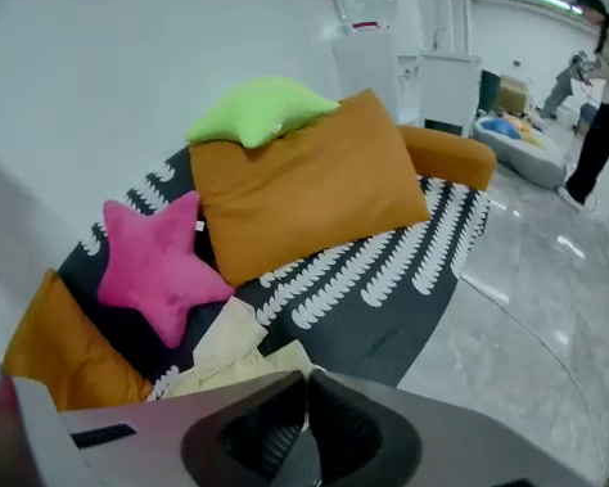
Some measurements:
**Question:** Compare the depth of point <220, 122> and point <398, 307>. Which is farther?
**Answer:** point <220, 122>

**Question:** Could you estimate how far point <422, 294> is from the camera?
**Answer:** 0.354 m

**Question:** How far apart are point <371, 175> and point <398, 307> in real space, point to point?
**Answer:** 0.286 m

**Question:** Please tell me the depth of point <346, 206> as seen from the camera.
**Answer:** 0.421 m

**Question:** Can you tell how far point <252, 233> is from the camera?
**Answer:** 0.432 m

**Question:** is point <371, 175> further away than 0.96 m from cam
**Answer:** no

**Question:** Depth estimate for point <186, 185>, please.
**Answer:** 0.478 m

